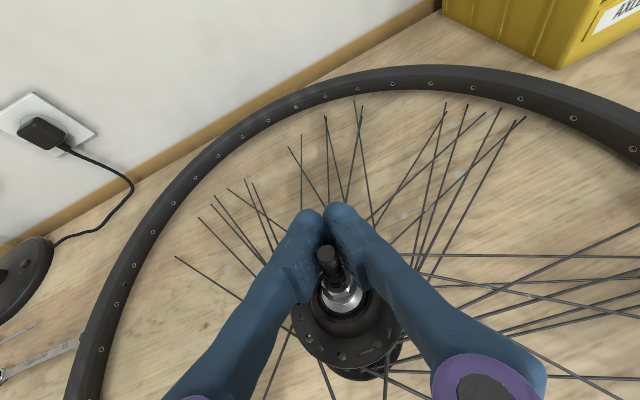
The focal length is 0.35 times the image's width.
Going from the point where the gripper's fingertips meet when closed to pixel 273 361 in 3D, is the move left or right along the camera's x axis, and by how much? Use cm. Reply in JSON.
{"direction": "left", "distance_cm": 5.1}

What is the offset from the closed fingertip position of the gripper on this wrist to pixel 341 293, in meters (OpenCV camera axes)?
(0.007, 0.032, -0.013)

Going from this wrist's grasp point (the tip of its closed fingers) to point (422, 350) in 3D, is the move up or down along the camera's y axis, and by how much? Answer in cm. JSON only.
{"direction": "down", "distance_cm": 2.7}

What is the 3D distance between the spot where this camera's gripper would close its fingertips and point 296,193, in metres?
0.216

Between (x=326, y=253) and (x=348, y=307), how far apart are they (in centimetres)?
4.4

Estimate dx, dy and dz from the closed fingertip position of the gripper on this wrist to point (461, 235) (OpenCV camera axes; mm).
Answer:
(140, 22, 114)

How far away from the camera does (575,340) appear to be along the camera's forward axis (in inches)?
7.37

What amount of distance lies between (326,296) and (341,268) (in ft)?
0.078

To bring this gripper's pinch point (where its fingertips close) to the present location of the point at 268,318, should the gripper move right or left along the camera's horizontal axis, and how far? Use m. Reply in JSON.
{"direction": "left", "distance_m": 0.022}

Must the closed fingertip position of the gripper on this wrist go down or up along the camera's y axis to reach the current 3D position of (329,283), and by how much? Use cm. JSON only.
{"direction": "down", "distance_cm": 2.7}

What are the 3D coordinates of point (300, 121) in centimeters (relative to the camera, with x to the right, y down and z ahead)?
(-3.3, -13.5, 42.0)

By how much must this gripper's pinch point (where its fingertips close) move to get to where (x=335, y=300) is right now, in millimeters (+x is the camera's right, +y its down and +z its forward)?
(4, 37, -10)

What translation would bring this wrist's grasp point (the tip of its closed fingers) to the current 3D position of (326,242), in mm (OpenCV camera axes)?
(-1, 7, -9)

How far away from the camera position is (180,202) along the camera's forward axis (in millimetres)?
413

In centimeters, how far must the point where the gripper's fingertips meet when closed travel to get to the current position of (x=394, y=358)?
11.2

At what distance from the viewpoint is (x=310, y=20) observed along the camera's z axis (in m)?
0.399

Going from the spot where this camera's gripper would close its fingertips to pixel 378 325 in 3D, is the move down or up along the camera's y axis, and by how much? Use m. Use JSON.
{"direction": "down", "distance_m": 0.054}

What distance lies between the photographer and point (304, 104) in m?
0.415

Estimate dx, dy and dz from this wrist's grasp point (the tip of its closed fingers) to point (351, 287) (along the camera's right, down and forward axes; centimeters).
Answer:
(1.2, 3.0, -0.9)
